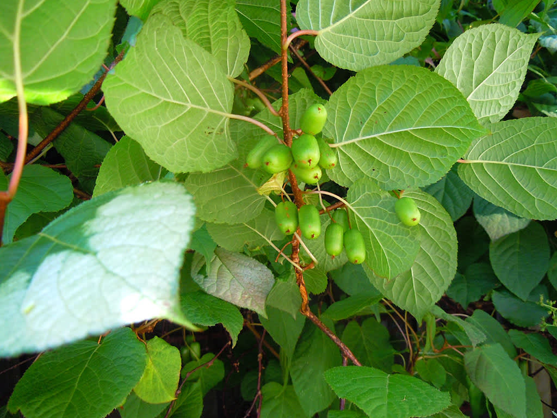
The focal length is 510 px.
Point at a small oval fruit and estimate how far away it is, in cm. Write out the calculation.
Position in the image: (309, 222)
Opposite edges: (306, 204), (312, 239)
Size in the image = √((312 − 306)² + (239 − 204)²) = 36 px
Actual size ≈ 2.3 cm
Depth = focal length × actual size ÷ size in the image = 510 × 2.3 ÷ 36 = 32.6 cm
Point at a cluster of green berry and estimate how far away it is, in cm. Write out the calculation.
Position in the image: (299, 152)
Opposite edges: (250, 167), (323, 140)
Size in the image = √((323 − 250)² + (167 − 140)²) = 78 px
Actual size ≈ 4.7 cm
Depth = focal length × actual size ÷ size in the image = 510 × 4.7 ÷ 78 = 30.7 cm
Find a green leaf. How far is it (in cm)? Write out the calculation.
Position in the image: (172, 99)
Opposite edges: (139, 34), (209, 170)
Size in the image = √((209 − 139)² + (170 − 34)²) = 153 px
Actual size ≈ 8.7 cm
Depth = focal length × actual size ÷ size in the image = 510 × 8.7 ÷ 153 = 29.0 cm
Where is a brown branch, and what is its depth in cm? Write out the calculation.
Position in the image: (70, 114)
Opposite edges: (26, 163), (124, 50)
Size in the image = √((124 − 26)² + (163 − 50)²) = 150 px
Actual size ≈ 12.3 cm
Depth = focal length × actual size ÷ size in the image = 510 × 12.3 ÷ 150 = 41.8 cm
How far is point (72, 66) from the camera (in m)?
0.245
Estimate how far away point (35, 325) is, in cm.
18.3
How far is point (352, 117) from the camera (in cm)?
34.3
